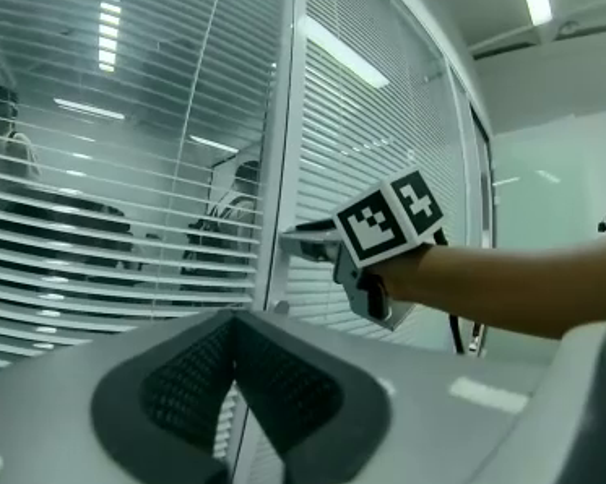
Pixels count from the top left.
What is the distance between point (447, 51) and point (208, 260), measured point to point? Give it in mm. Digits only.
2018
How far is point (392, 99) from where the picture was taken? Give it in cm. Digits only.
69
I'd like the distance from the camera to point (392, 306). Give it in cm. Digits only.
29
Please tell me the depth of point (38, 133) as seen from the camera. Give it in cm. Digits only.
16
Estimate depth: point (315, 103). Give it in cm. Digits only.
45
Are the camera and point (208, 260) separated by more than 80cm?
No
